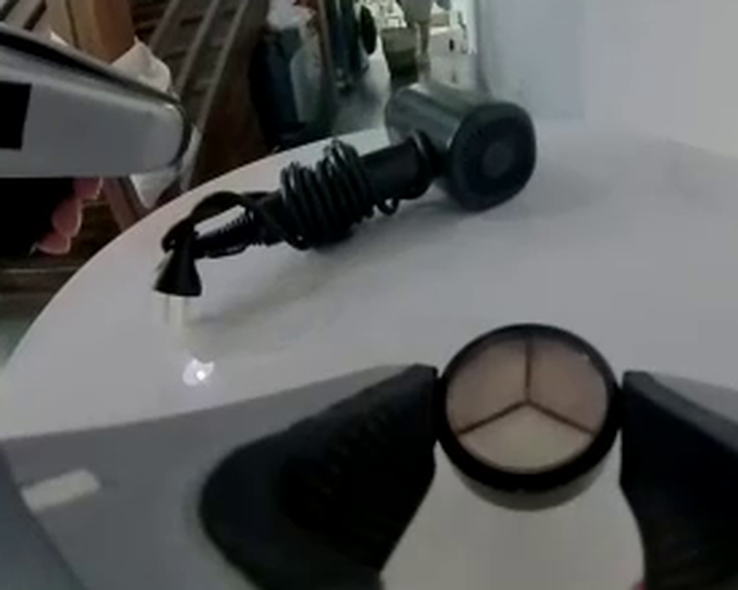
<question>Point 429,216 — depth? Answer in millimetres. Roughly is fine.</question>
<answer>about 264mm</answer>
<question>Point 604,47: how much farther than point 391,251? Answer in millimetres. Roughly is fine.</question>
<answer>about 367mm</answer>
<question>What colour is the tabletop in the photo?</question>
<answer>White</answer>
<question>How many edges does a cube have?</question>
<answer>A cube has 12 edges.</answer>
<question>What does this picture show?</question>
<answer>A gripper with black jaws holds a round three-section palette above a white table, where a dark hair dryer lies with its cord wrapped around the handle.</answer>
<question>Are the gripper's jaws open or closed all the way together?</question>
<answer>The jaws are open, with a round object between them.</answer>
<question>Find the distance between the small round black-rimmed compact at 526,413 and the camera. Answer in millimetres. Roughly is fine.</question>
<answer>about 99mm</answer>
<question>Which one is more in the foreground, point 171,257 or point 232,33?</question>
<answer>point 171,257</answer>
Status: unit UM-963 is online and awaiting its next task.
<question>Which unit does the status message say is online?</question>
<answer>The unit that is online is UM-963.</answer>
